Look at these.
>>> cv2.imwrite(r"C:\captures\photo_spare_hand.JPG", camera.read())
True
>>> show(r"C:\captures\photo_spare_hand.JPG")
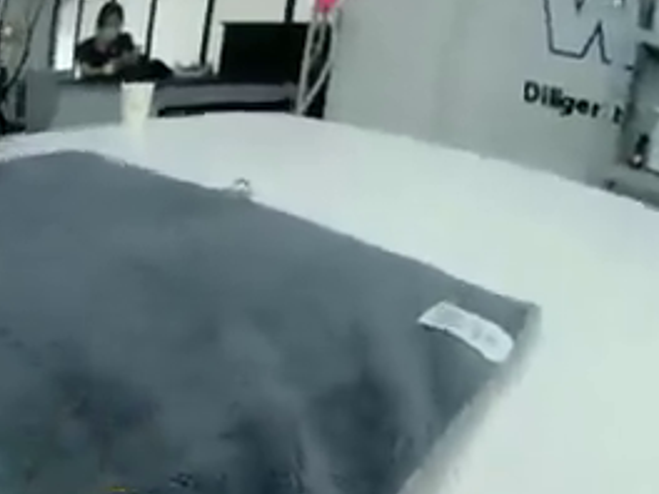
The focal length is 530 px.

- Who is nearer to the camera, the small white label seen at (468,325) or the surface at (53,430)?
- the surface at (53,430)
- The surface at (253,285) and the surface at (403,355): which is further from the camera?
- the surface at (253,285)
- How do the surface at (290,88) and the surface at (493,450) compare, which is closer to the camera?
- the surface at (493,450)
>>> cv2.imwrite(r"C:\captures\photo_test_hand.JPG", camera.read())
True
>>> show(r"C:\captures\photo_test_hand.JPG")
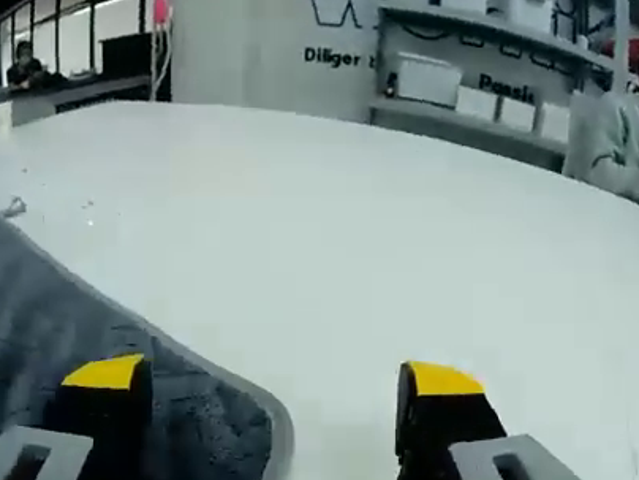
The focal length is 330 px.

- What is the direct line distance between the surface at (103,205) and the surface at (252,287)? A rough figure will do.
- about 8 inches
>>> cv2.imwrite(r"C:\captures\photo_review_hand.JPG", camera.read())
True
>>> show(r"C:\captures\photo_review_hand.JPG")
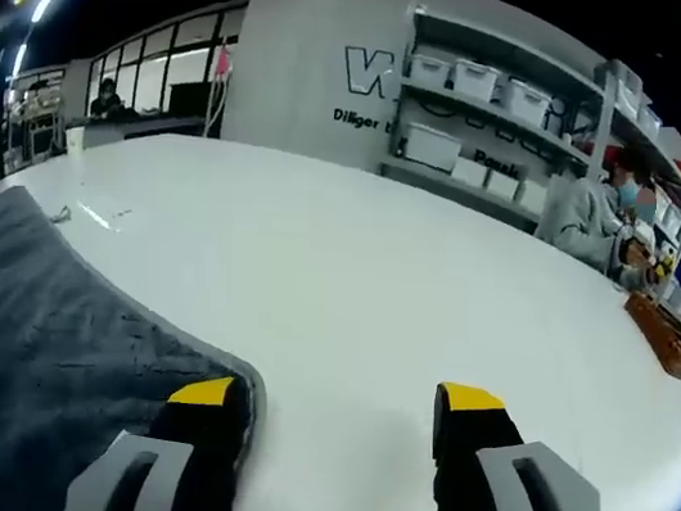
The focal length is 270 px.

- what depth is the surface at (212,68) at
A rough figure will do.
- about 110 inches
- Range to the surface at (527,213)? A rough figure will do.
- about 61 inches
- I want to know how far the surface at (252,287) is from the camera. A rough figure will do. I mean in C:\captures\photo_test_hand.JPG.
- about 9 inches
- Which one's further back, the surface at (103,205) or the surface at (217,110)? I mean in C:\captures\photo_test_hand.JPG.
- the surface at (217,110)
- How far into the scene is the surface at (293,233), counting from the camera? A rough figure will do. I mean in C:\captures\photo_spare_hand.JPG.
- about 17 inches
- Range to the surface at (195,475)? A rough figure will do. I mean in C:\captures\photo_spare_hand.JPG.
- about 7 inches
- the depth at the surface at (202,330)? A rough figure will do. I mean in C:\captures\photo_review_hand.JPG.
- about 6 inches
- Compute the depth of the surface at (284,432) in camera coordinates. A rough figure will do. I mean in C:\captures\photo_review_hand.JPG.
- about 4 inches
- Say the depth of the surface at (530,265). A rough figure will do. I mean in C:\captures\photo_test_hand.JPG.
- about 11 inches
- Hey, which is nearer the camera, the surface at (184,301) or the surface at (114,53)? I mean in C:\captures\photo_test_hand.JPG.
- the surface at (184,301)
